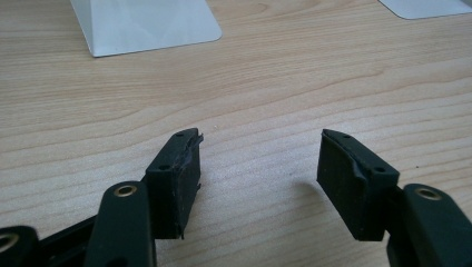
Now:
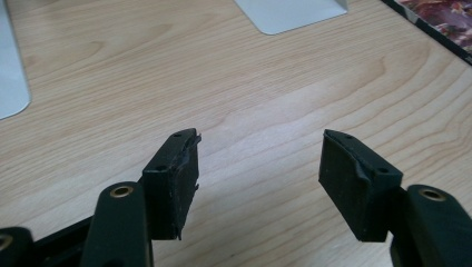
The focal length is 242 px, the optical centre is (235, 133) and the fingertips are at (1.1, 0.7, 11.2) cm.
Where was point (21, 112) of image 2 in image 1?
[217, 40]
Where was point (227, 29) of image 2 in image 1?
[368, 10]
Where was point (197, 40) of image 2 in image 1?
[344, 14]
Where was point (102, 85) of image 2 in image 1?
[275, 32]
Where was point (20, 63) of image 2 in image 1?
[210, 9]
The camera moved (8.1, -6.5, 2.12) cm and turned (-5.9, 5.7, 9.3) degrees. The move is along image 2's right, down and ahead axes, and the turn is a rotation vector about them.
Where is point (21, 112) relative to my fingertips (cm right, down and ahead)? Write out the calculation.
In image 1: (217, 40)
Lens distortion: small
With the camera's turn undone = (217, 40) rotated by (5.9, -5.7, -9.3) degrees = (173, 15)
Parallax in x = 173 - 21 = 152 px
Pixels from centre = 173 - 235 = -62 px
Depth = (focal length * move right - pixels from centre * move ahead) / parallax = (242 * 8.1 - (-62) * 2.12) / 152 = (1960.2 - (-131.44)) / 152 = 2091.64 / 152 = 13.8 cm
Right of the camera = (x - centre x) * depth / focal length = (21 - 235) * 13.8 / 242 = -12.2 cm
Down from the camera = (y - centre y) * depth / focal length = (112 - 133) * 13.8 / 242 = -1.2 cm
From the fingertips = (right, down, depth) - fingertips = (-12.2, -1.2, 13.8) - (1.1, 0.7, 11.2) = (-13.3, -1.9, 2.6) cm
Between the fingers? no
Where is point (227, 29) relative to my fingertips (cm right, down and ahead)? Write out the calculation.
In image 1: (368, 10)
Lens distortion: small
With the camera's turn undone = (368, 10) rotated by (5.9, -5.7, -9.3) degrees = (322, -35)
Parallax in x = 322 - 227 = 95 px
Pixels from centre = 322 - 235 = 87 px
Depth = (focal length * move right - pixels from centre * move ahead) / parallax = (242 * 8.1 - 87 * 2.12) / 95 = (1960.2 - 184.44) / 95 = 1775.76 / 95 = 18.7 cm
Right of the camera = (x - centre x) * depth / focal length = (227 - 235) * 18.7 / 242 = -0.6 cm
Down from the camera = (y - centre y) * depth / focal length = (29 - 133) * 18.7 / 242 = -8.0 cm
From the fingertips = (right, down, depth) - fingertips = (-0.6, -8.0, 18.7) - (1.1, 0.7, 11.2) = (-1.7, -8.7, 7.5) cm
Between the fingers? no
